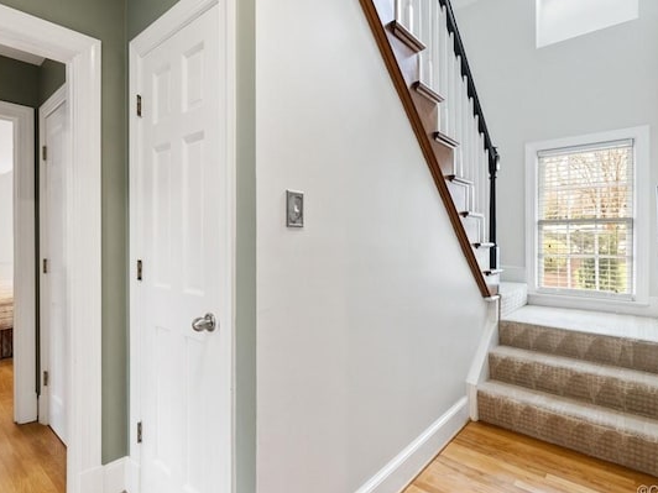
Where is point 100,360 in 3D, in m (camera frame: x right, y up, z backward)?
(-1.01, -0.51, -1.68)

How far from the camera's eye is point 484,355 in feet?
8.82

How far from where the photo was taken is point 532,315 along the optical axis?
10.7 ft

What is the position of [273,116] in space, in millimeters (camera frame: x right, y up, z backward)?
(-175, 411, -1205)

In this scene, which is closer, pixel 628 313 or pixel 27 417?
pixel 27 417

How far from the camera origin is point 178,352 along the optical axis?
144cm

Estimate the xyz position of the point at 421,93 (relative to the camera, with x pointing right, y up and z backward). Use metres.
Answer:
(0.45, 0.75, -1.88)

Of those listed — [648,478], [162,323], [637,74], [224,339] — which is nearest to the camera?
[224,339]

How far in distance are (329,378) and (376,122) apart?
1069 millimetres

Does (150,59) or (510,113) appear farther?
(510,113)

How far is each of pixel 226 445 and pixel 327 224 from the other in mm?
801

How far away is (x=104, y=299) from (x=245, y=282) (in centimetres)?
93

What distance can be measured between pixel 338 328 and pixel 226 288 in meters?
0.49

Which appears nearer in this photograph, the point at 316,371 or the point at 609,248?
the point at 316,371

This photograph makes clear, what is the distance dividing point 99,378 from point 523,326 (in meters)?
2.77

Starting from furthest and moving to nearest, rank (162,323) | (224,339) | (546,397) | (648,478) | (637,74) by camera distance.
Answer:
1. (637,74)
2. (546,397)
3. (648,478)
4. (162,323)
5. (224,339)

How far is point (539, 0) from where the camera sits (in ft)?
13.3

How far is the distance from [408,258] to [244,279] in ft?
3.14

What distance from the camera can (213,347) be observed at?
1261 mm

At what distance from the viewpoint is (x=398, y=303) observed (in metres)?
1.81

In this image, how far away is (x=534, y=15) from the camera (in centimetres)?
399

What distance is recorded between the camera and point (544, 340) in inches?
112

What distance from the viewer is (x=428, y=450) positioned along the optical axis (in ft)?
6.71
